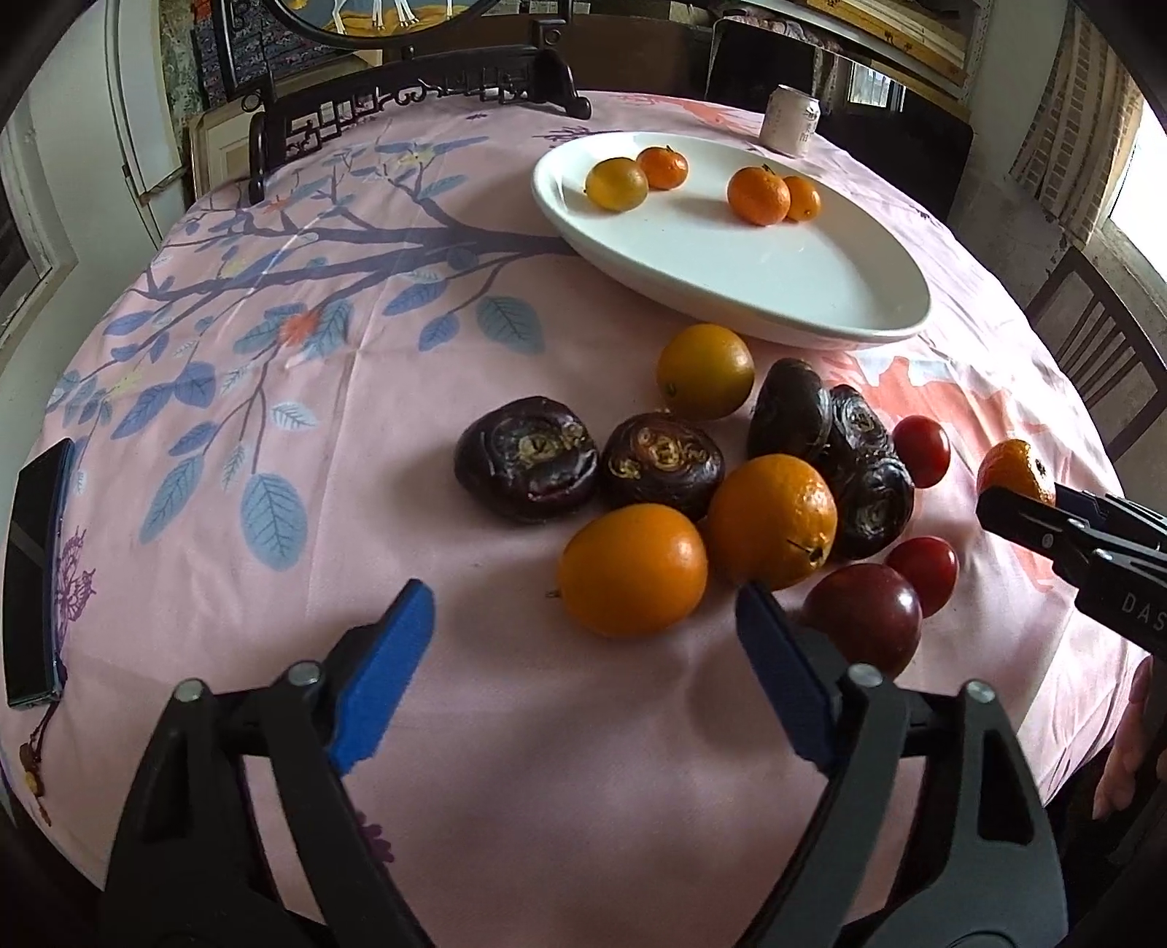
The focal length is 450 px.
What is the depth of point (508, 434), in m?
0.137
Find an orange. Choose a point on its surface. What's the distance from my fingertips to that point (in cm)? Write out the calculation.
Where the fingertips would meet: at (582, 579), depth: about 13.1 cm
Orange: at (632, 569), depth: about 10.7 cm
Ahead = object depth - fingertip depth = 10.7 - 13.1 = -2.4 cm
Right of the fingertips: about 1.2 cm
Down from the fingertips: about -0.9 cm
Total distance = sqrt(ahead^2 + right^2 + down^2) = sqrt((-2.4)^2 + 1.2^2 + (-0.9)^2) = 2.8 cm
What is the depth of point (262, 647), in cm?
10.8
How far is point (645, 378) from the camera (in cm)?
17.9
